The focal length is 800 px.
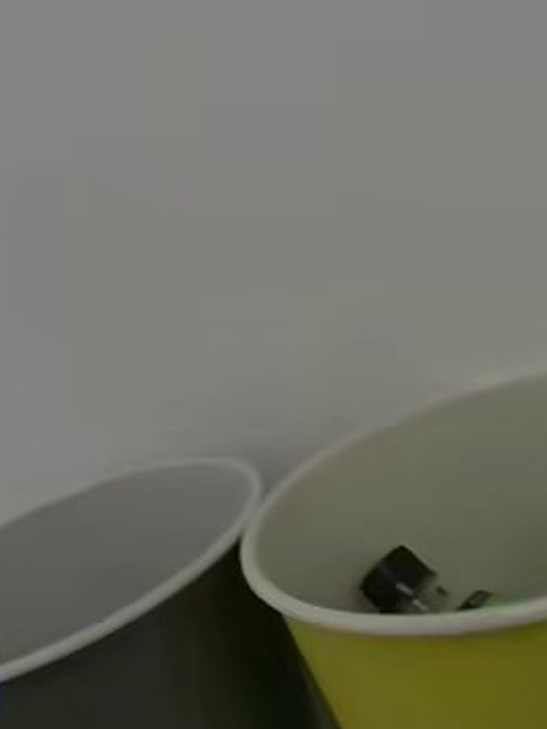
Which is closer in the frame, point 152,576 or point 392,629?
point 392,629

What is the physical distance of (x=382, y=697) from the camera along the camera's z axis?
0.241m

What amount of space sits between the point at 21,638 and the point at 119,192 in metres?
0.243

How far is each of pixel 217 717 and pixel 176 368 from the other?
0.598 ft

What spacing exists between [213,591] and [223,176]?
190mm

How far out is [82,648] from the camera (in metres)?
0.280

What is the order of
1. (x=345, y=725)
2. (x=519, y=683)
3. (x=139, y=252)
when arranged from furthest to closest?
1. (x=139, y=252)
2. (x=345, y=725)
3. (x=519, y=683)

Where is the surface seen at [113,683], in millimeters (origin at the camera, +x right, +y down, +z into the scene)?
(-59, 117, 287)

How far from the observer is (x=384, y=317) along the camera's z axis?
38.2 cm

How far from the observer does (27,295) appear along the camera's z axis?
0.443 m

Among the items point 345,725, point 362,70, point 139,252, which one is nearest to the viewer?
point 345,725

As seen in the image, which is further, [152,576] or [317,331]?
[152,576]

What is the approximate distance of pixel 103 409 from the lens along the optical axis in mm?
451

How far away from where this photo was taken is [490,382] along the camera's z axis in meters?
0.376

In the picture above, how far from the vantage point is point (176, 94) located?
37.4 cm

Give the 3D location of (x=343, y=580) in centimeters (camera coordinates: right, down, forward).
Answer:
(3.1, 9.6, 34.8)

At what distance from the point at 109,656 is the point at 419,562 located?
0.147 meters

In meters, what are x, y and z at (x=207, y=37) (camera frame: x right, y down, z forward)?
(-0.029, -0.142, 0.360)

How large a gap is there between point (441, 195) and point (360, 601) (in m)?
0.182

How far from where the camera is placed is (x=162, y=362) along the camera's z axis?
42.9 centimetres

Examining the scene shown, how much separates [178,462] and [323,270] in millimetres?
140

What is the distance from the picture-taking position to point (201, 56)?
0.364m

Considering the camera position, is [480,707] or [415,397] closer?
[480,707]
